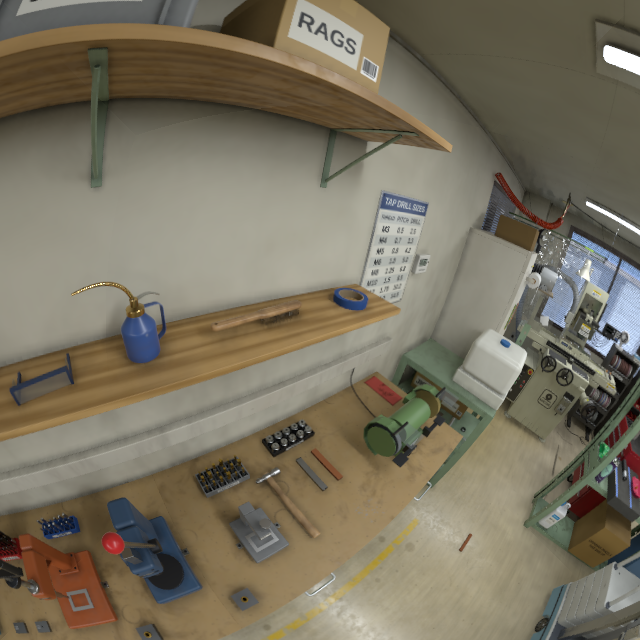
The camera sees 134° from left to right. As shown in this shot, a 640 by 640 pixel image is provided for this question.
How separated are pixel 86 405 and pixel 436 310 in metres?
1.959

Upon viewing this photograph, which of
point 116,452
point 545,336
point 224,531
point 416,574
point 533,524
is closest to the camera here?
point 116,452

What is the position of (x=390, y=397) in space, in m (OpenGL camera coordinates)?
(0.382, -0.420, -1.405)

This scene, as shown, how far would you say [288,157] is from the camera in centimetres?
60.4

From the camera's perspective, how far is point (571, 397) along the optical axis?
1863 mm

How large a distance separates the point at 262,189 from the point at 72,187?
0.442 m

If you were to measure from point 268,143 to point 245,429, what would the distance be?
1016mm

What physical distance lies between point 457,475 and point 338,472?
5.039ft

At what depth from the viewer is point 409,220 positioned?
1.069 meters

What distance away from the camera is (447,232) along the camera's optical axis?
4.545ft

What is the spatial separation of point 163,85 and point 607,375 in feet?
12.340

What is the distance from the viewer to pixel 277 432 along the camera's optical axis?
1051 mm

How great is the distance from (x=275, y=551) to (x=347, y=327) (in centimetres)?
75.1

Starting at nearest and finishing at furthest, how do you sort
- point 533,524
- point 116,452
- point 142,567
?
point 142,567
point 116,452
point 533,524

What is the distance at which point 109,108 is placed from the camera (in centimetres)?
28.8

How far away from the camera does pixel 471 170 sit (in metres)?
1.261

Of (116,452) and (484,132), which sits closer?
(116,452)

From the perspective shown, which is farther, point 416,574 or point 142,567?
point 416,574

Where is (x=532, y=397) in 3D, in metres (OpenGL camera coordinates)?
(2.289, -0.835, -2.235)

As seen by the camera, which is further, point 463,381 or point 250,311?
point 463,381

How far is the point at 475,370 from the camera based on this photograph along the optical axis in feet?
4.640

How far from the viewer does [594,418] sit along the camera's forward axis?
2.109 m

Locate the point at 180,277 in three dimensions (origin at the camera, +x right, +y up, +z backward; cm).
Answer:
(-33.0, 10.0, -58.2)
